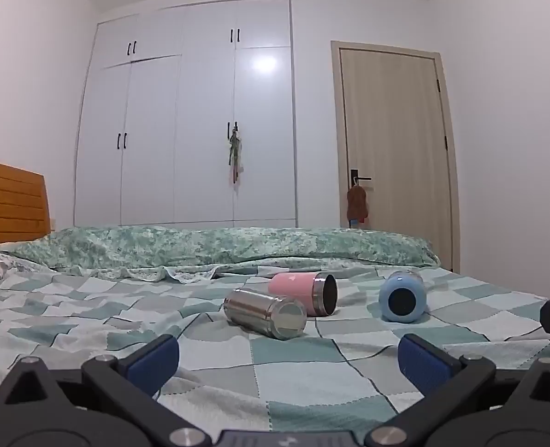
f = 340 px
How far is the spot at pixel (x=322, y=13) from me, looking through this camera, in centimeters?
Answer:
238.4 centimeters
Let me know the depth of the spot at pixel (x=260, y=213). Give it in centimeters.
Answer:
229.7 centimeters
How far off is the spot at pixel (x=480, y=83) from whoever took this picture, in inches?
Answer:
75.0 inches
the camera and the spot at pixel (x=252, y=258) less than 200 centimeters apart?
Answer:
Yes
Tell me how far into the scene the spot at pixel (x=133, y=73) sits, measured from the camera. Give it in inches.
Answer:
93.7 inches
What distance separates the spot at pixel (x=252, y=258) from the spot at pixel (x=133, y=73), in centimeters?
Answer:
210.9 centimeters
